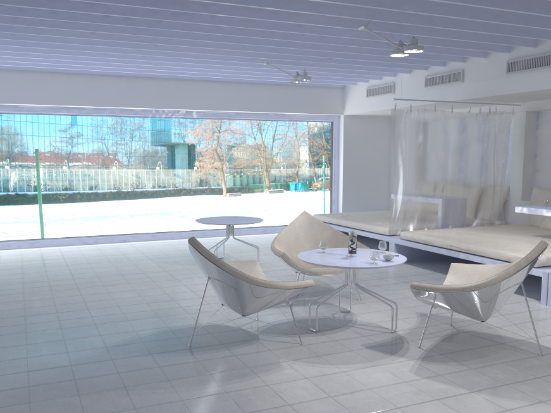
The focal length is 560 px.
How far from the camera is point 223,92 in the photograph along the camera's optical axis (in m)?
8.76

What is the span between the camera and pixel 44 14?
472 cm

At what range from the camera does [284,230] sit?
5385 millimetres

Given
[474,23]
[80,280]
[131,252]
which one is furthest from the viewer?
[131,252]

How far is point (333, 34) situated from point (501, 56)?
91.4 inches

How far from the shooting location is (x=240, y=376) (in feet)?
10.8

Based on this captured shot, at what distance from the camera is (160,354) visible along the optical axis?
3651 millimetres

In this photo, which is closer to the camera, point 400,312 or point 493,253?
point 400,312

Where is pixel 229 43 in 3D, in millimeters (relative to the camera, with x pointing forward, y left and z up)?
(6160, 499, 1774)

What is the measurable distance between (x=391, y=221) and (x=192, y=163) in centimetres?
473

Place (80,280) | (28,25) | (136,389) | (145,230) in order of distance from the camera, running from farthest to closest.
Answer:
1. (145,230)
2. (80,280)
3. (28,25)
4. (136,389)

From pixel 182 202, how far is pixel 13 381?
7340 millimetres

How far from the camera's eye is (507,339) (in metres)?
4.00

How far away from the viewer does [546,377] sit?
332 cm

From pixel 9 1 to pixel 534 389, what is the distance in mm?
4494

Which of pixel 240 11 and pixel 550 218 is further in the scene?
pixel 550 218

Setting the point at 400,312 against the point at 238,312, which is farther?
the point at 400,312

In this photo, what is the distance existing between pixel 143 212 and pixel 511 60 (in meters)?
6.52

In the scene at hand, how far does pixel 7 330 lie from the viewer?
13.6 ft

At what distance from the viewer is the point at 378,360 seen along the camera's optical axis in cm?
357

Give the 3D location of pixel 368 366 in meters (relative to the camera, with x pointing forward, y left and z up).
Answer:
(3.47, -0.58, -0.99)

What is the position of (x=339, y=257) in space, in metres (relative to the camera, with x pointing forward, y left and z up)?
(4.27, -0.48, -0.39)

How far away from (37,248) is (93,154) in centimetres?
237
